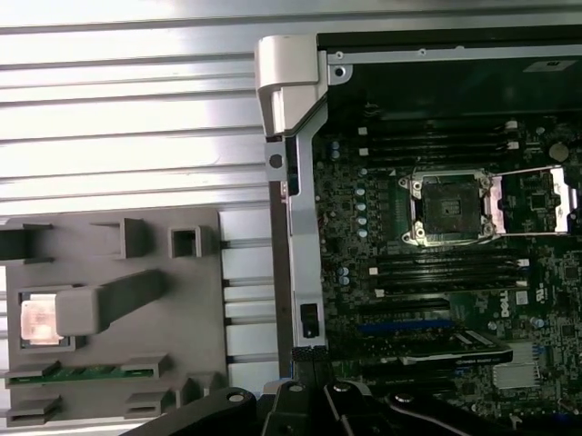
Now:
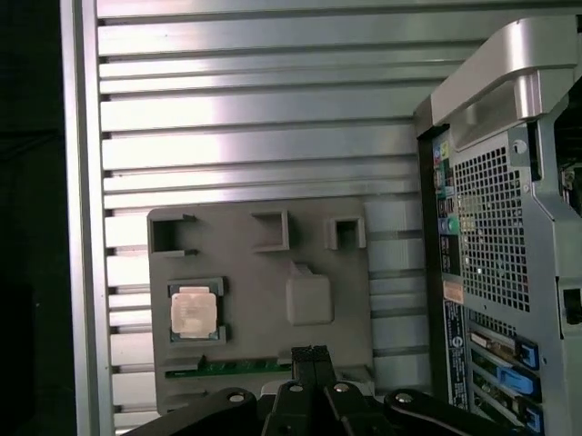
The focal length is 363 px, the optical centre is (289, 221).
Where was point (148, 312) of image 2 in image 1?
[6, 319]
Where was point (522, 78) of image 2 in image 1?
[275, 94]
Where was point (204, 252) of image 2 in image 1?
[59, 259]
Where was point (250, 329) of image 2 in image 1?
[104, 335]
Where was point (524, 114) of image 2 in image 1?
[277, 130]
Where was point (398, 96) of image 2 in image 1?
[256, 106]
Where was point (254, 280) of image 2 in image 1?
hidden
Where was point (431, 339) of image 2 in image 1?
[279, 347]
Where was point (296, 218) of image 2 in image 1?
[148, 226]
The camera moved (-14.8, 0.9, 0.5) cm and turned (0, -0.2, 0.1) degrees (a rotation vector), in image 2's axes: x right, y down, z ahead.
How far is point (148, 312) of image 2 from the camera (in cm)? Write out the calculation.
Same point in image 1: (6, 319)
Lens distortion: small
With the camera's turn undone = (6, 319) rotated by (0, 0.2, -0.1) degrees = (8, 319)
Parallax in x = 8 − 148 = -140 px
Pixels from centre = 8 − 289 = -281 px
Depth = (focal length × move right − pixels from centre × move ahead) ÷ parallax = (363 × (-14.8) − (-281) × 0.5) ÷ (-140) = (-5372.4 − (-140.5)) ÷ (-140) = -5231.9 ÷ (-140) = 37.4 cm
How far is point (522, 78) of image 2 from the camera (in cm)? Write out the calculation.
Same point in image 1: (275, 94)
Lens distortion: small
With the camera's turn undone = (275, 94) rotated by (0, 0.2, -0.1) degrees = (276, 94)
Parallax in x = 276 − 522 = -246 px
Pixels from centre = 276 − 289 = -13 px
Depth = (focal length × move right − pixels from centre × move ahead) ÷ parallax = (363 × (-14.8) − (-13) × 0.5) ÷ (-246) = (-5372.4 − (-6.5)) ÷ (-246) = -5365.9 ÷ (-246) = 21.8 cm
